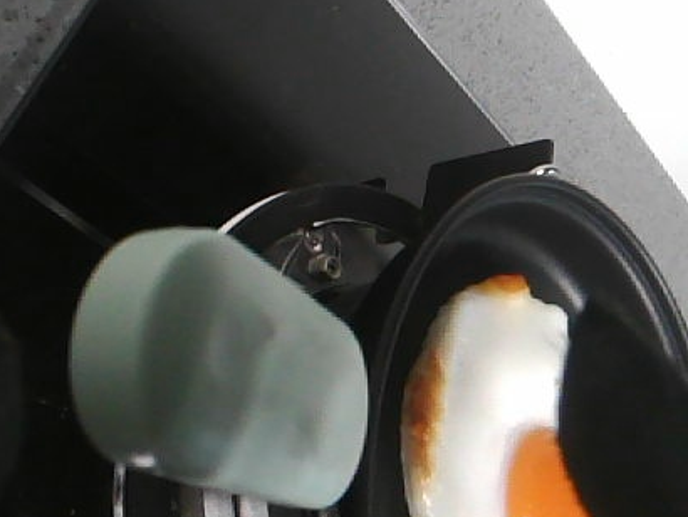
[request] Which sits further from the lens, the surface at (190, 54) or the surface at (457, 83)?
[reply] the surface at (457, 83)
[request] Which sits further from the lens, the surface at (532, 12) or the surface at (467, 396)?
[reply] the surface at (532, 12)
[request] Which sits further from the lens, the surface at (37, 435) or the surface at (552, 339)?
[reply] the surface at (552, 339)
[request] i need the depth for the surface at (67, 99)
No need to be exact.
[reply] 218 mm
[request] Tell me the distance between the surface at (457, 83) and the surface at (190, 54). No need to be exact.
[reply] 140 mm
[request] need distance the surface at (552, 339) to the surface at (467, 396)
No need to be exact.
[reply] 44 mm
